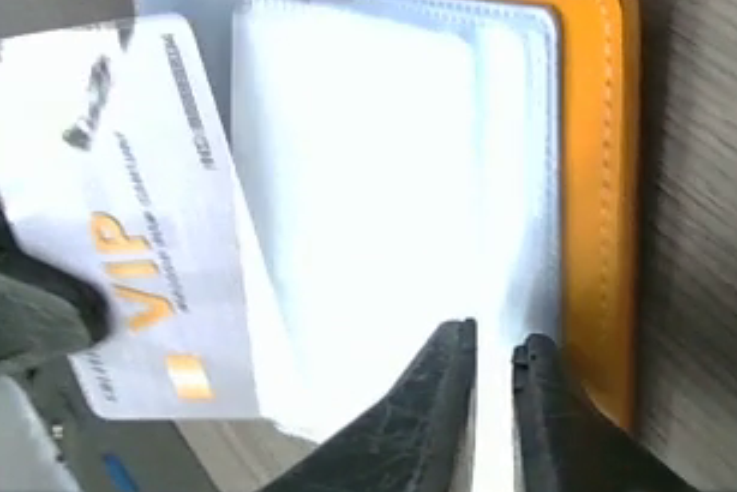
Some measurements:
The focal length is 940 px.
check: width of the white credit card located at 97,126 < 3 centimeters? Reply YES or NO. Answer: NO.
